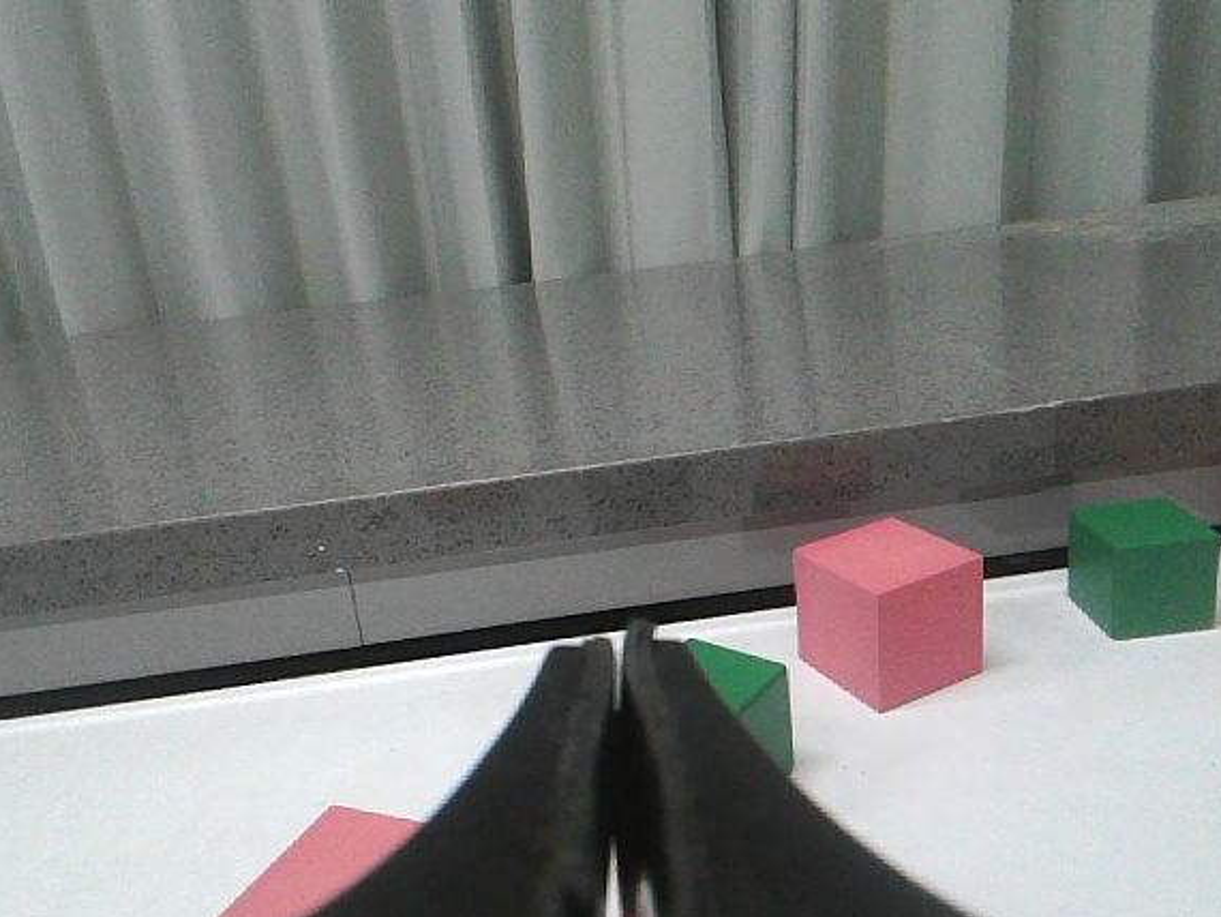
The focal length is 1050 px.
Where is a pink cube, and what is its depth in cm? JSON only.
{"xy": [892, 594], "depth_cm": 44.8}
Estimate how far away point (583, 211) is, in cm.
101.1
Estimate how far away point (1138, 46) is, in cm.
101.9
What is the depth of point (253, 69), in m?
0.972
